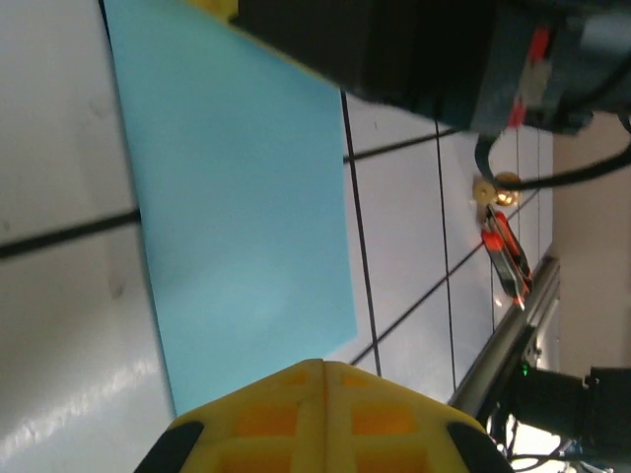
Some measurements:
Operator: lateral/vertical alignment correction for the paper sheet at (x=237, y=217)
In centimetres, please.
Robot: Left by 2.9cm, up by 1.8cm
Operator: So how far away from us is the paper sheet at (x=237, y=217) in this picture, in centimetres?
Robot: 13.7cm
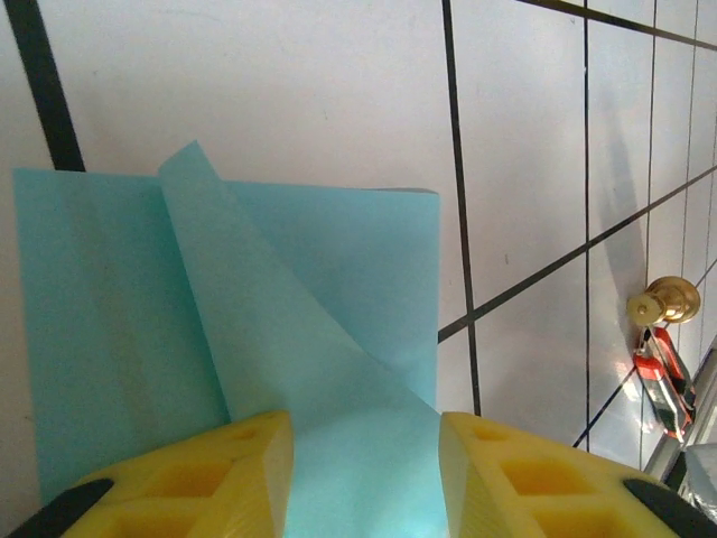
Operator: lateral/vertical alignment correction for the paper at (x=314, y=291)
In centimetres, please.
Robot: Left by 1.1cm, up by 2.4cm
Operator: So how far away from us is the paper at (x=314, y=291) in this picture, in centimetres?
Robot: 10.0cm
